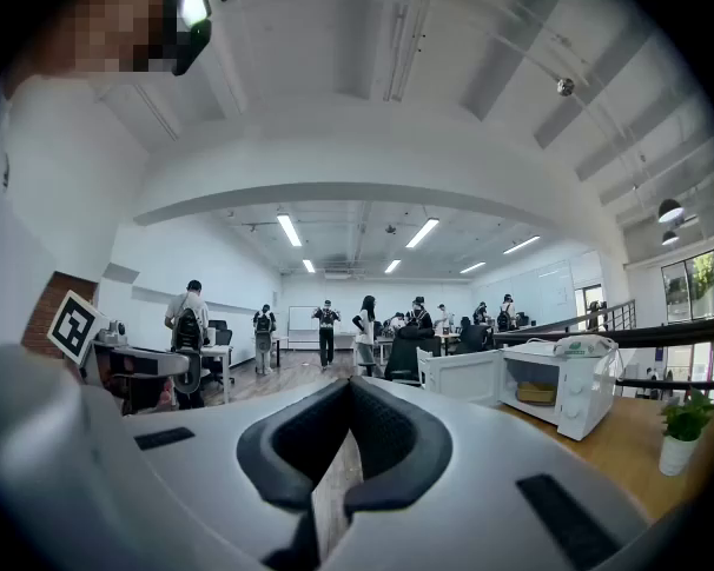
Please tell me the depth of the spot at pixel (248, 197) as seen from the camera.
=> ~1.26m.
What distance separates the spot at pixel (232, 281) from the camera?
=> ~3.51m.
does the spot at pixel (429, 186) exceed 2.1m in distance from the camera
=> No.
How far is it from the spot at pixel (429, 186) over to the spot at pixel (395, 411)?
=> ~1.59m.
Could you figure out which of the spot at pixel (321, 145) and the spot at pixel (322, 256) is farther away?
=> The spot at pixel (322, 256).
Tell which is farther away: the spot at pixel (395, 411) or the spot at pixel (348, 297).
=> The spot at pixel (348, 297).
